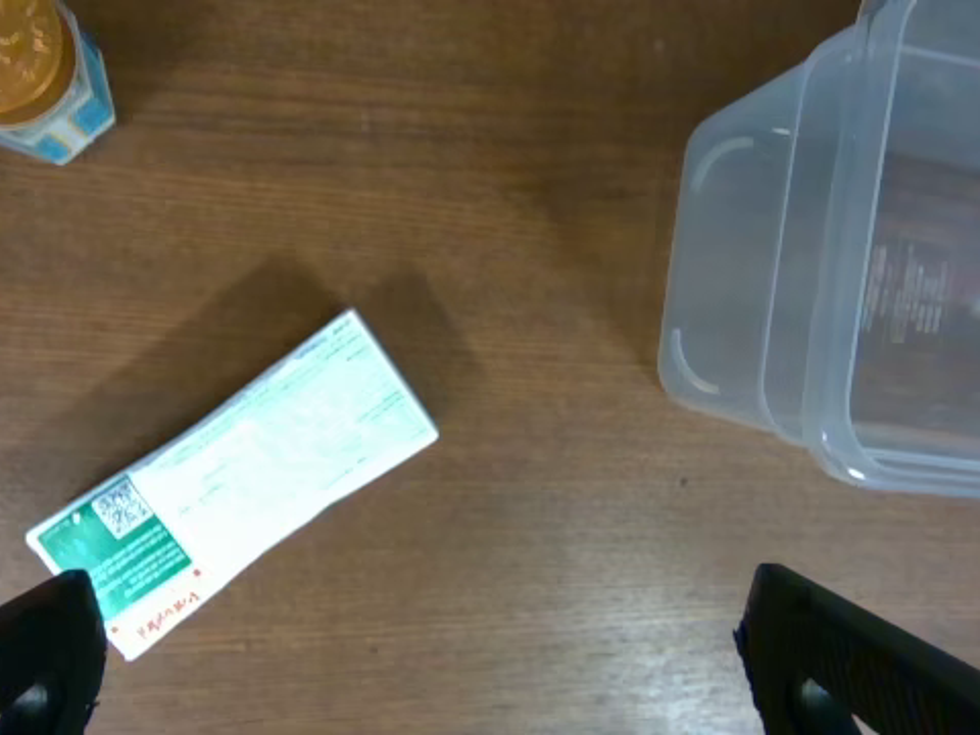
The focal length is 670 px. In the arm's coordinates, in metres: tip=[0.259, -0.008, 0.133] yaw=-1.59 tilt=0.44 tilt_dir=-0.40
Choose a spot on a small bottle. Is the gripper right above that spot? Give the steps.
Small bottle: at (3, 60)
Where the gripper would land: (361, 458)
Gap right in the image: about -0.092 m
Gap up in the image: about 0.106 m
Image right, in the arm's axes = (cos(yaw), sin(yaw)) = (cos(-1.59), sin(-1.59)) = (-0.019, -1.000)
Image up, in the arm's axes = (-sin(yaw), cos(yaw)) = (1.000, -0.019)
Move = gap right * image right + gap up * image up = -0.092 * (-0.019, -1.000) + 0.106 * (1.000, -0.019) = (0.108, 0.090) m
Goal = tip + move = (0.259, -0.008) + (0.108, 0.090) = (0.367, 0.082) m
Distance to move = sqrt(0.108^2 + 0.090^2) = 0.141 m
Lined up (within 0.02 m)? 0.141 >= 0.02, so no
